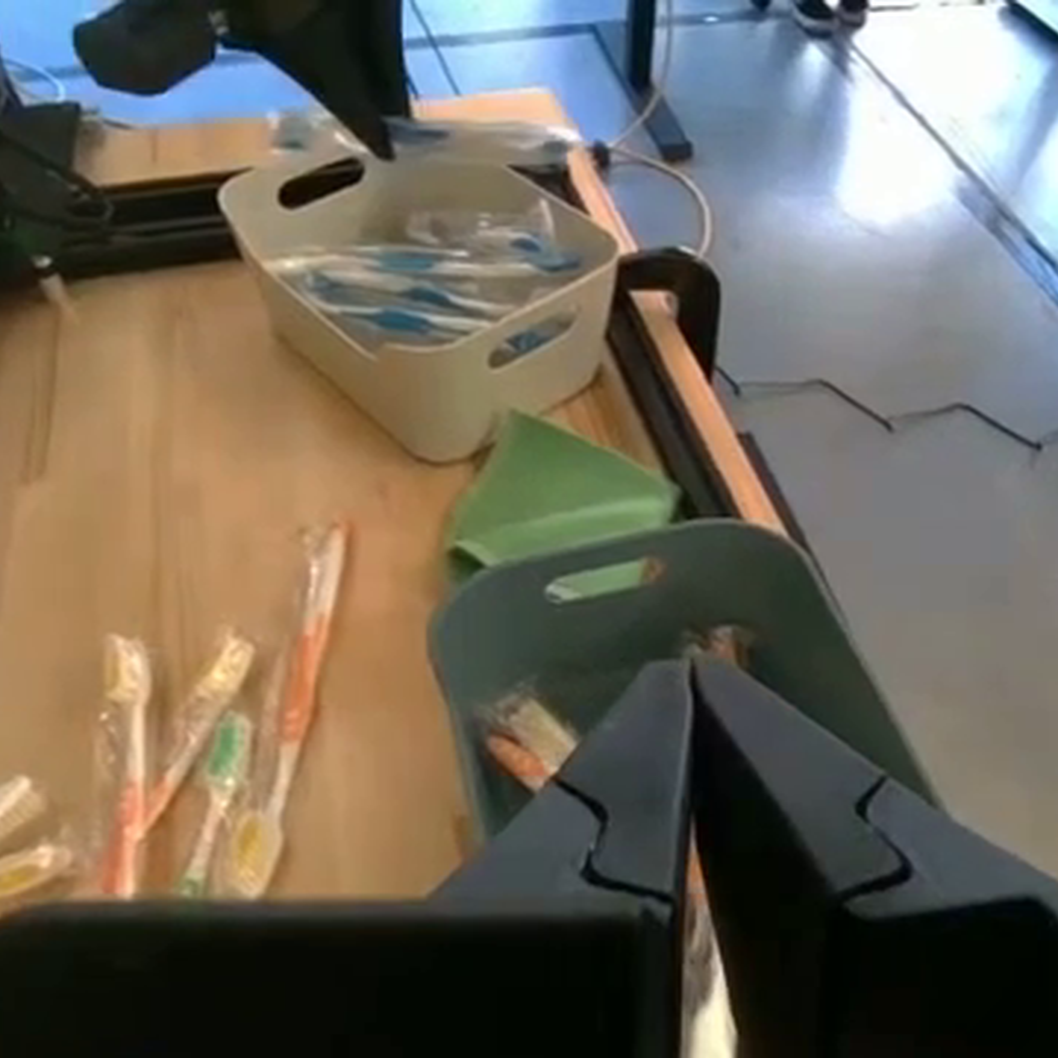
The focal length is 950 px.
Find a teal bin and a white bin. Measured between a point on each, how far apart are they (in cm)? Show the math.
Teal bin: at (527, 642), depth ≈ 37.2 cm
White bin: at (436, 395), depth ≈ 45.2 cm
Gap in the image plane ≈ 11.9 cm
Depth gap = 45.2 - 37.2 = 8.0 cm
Distance = √(gap in the image plane² + depth gap²) = √(11.9² + 8.0²) = 14.3 cm
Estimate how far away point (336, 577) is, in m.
0.44
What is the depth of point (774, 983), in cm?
7.1
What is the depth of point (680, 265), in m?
0.55
